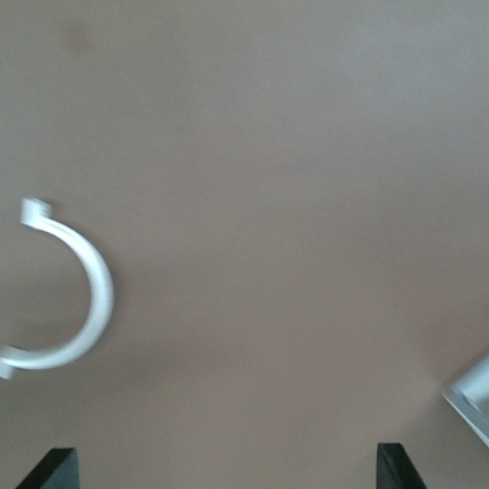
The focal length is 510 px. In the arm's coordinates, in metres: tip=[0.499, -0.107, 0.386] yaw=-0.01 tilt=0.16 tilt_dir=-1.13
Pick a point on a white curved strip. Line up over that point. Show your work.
White curved strip: at (37, 211)
Spot straight below the gripper: (226, 241)
Error right in the picture ≈ -0.191 m
Error up in the picture ≈ 0.040 m
Picture right, in the arm's axes = (cos(yaw), sin(yaw)) = (cos(-0.01), sin(-0.01)) = (1.000, -0.010)
Picture up, in the arm's axes = (-sin(yaw), cos(yaw)) = (0.010, 1.000)
Move = error right × picture right + error up × picture up = -0.191 × (1.000, -0.010) + 0.040 × (0.010, 1.000) = (-0.191, 0.042) m
New position = tip + move = (0.499, -0.107) + (-0.191, 0.042) = (0.308, -0.065) m
Length of the move = √((-0.191)² + 0.042²) = 0.196 m
Lined up to begin with (within 0.02 m)? 0.196 ≥ 0.02, so no
